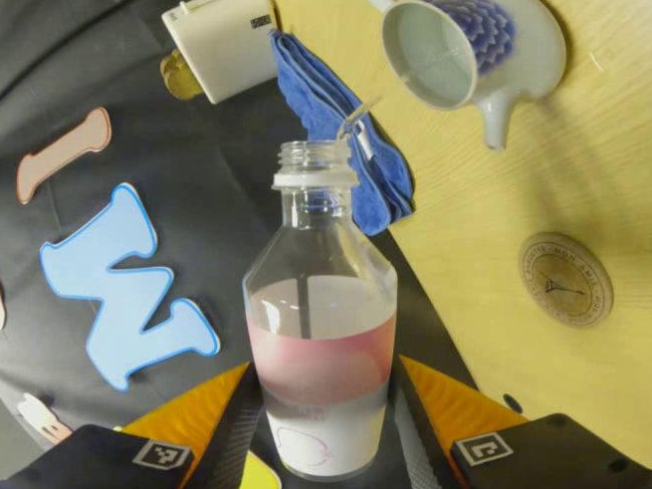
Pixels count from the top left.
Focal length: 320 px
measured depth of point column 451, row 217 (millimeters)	321
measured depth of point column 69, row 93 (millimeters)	475
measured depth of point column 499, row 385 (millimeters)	434
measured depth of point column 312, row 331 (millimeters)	97
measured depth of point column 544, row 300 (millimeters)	237
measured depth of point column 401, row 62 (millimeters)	127
